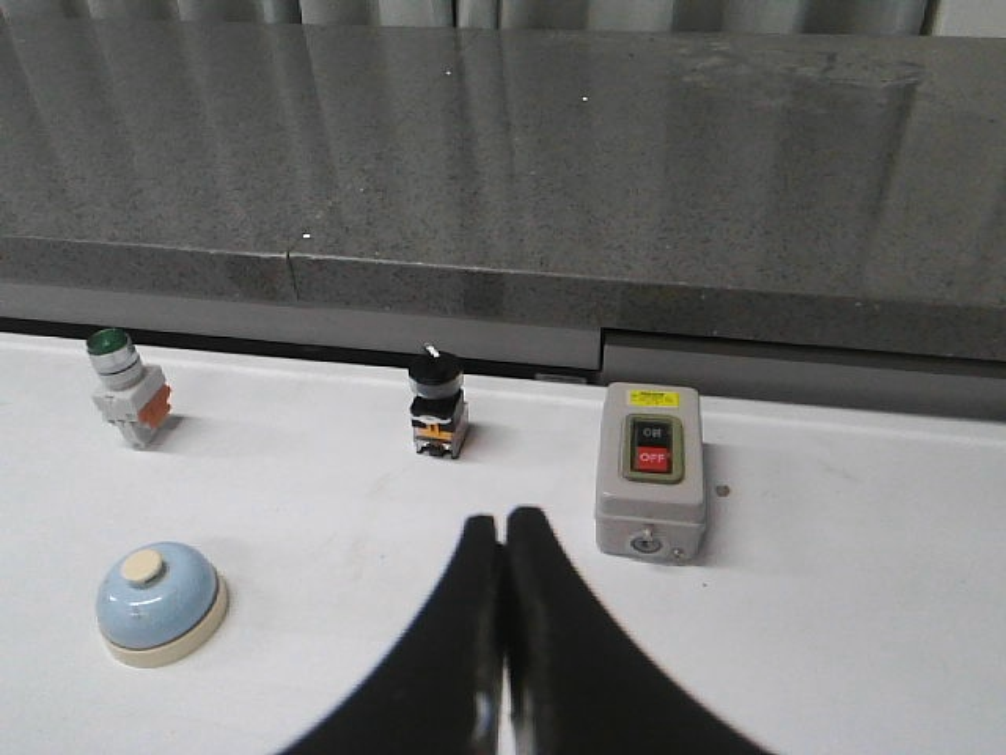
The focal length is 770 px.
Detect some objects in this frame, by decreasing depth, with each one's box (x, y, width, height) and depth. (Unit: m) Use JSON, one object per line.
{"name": "gray switch box", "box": [596, 382, 111, 181], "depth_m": 0.421}
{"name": "blue round button", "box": [96, 541, 122, 109], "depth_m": 0.392}

